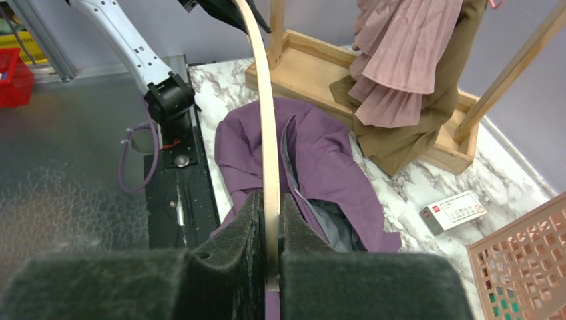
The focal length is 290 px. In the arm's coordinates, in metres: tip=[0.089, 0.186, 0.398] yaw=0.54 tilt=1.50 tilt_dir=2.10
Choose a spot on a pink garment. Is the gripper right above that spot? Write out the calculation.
Pink garment: at (404, 27)
Where the gripper would land: (274, 198)
Offset right in the picture ~ 0.191 m
Offset up in the picture ~ 0.342 m
Picture right, in the arm's axes = (cos(yaw), sin(yaw)) = (cos(0.54), sin(0.54)) = (0.858, 0.514)
Picture up, in the arm's axes = (-sin(yaw), cos(yaw)) = (-0.514, 0.858)
Move = offset right * picture right + offset up * picture up = 0.191 * (0.858, 0.514) + 0.342 * (-0.514, 0.858) = (-0.012, 0.392) m
New position = tip + move = (0.089, 0.186) + (-0.012, 0.392) = (0.077, 0.578) m
Distance to move = sqrt((-0.012)**2 + 0.392**2) = 0.392 m
Lined up (within 0.02 m)? 0.392 >= 0.02, so no
